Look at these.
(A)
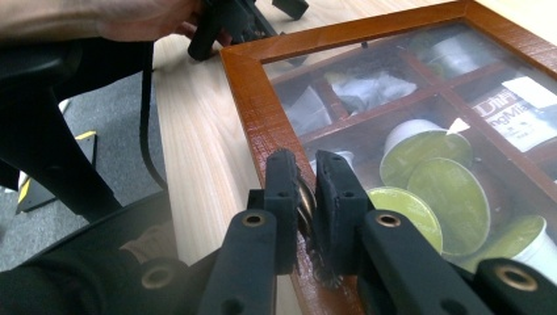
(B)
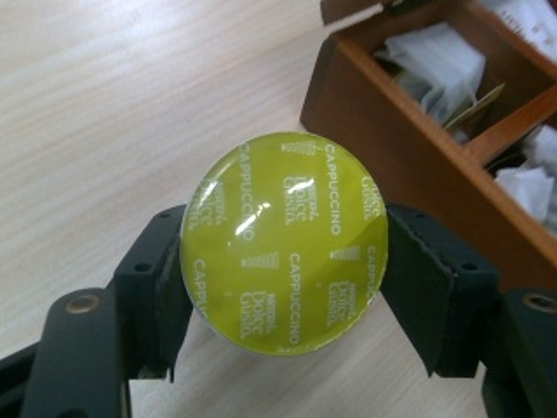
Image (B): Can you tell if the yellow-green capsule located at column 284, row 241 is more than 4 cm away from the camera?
Yes.
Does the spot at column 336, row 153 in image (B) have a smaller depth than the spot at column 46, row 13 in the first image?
Yes.
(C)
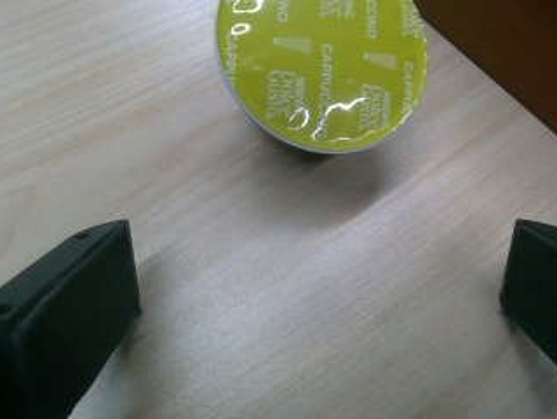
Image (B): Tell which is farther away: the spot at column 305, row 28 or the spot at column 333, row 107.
The spot at column 305, row 28.
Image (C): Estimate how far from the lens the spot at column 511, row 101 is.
13.1 cm.
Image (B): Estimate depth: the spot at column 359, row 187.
8.6 cm.
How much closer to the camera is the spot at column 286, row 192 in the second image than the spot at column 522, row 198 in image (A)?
5.6 cm.
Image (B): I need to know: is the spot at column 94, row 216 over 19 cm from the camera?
No.
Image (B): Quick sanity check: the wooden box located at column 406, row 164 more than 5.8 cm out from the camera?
Yes.
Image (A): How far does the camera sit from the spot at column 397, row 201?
14.2 cm.
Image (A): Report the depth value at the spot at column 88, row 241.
39.9 cm.
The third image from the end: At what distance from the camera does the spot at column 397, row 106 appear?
18.4 cm.
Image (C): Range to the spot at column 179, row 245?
10.8 cm.
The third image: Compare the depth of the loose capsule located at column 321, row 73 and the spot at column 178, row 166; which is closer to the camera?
The loose capsule located at column 321, row 73.
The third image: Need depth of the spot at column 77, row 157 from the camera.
12.0 cm.
